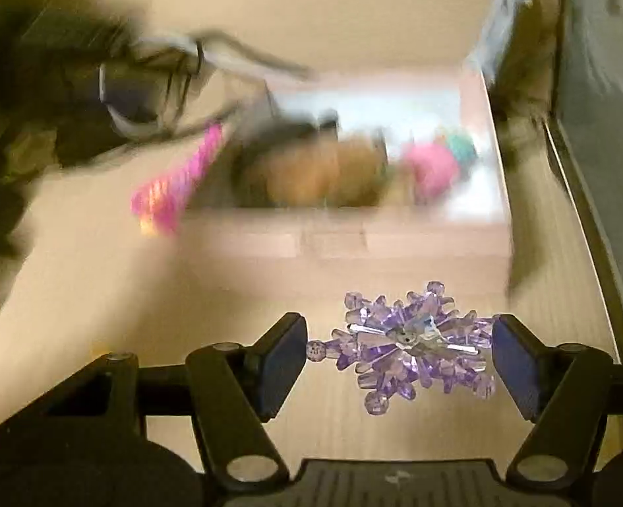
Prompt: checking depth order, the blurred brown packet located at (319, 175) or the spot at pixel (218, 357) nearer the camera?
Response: spot at pixel (218, 357)

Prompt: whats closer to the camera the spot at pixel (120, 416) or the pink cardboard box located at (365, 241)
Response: spot at pixel (120, 416)

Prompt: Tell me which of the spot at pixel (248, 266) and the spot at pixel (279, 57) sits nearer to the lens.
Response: spot at pixel (248, 266)

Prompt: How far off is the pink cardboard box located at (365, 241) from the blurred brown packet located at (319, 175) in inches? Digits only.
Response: 2.4

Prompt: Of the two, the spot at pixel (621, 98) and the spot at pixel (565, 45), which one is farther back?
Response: spot at pixel (565, 45)

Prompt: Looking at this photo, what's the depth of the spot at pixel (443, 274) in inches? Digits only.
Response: 10.5

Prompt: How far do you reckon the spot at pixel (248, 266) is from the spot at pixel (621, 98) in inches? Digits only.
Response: 9.3

